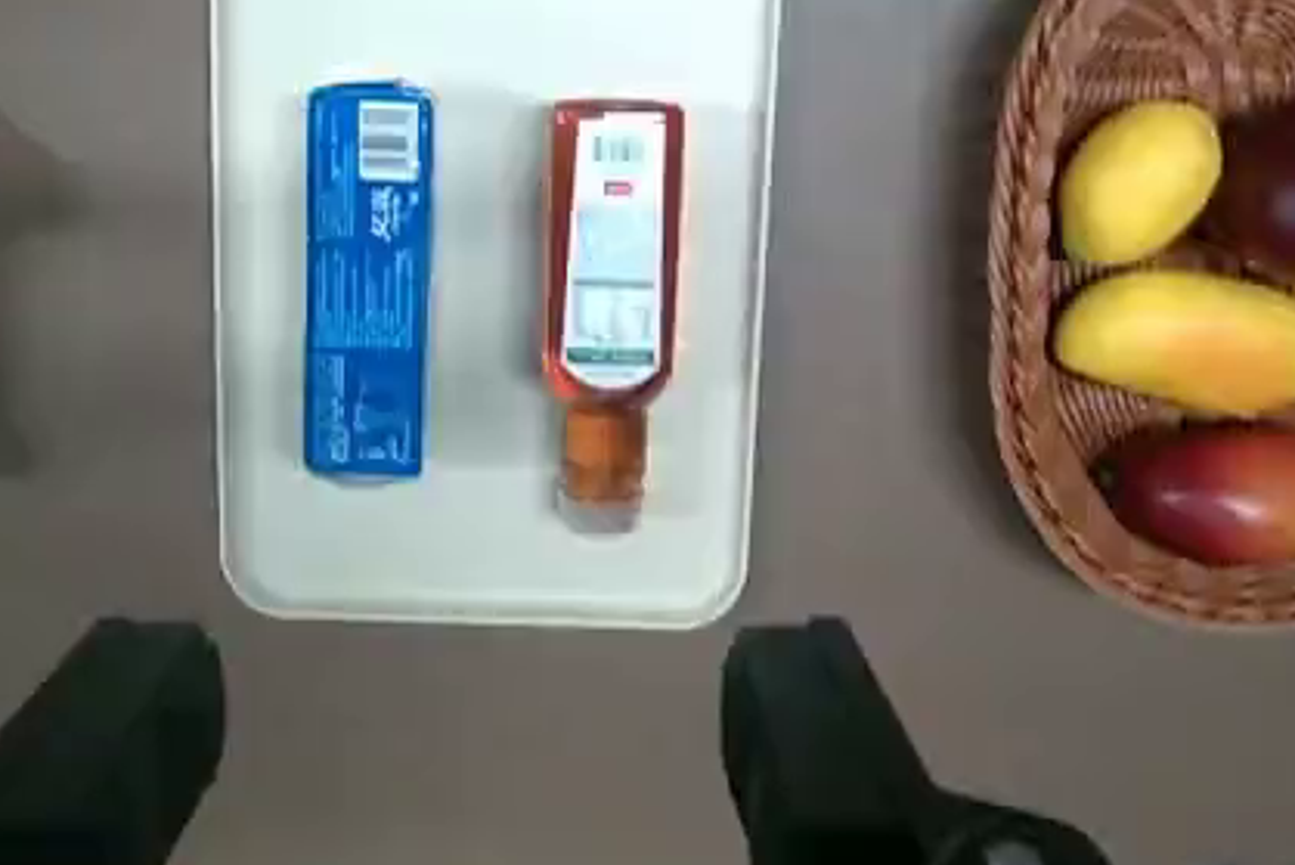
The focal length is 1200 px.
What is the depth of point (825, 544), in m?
0.61
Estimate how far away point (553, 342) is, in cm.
53.8
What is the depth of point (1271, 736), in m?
0.63
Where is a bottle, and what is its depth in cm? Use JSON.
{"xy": [614, 150], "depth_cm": 51.7}
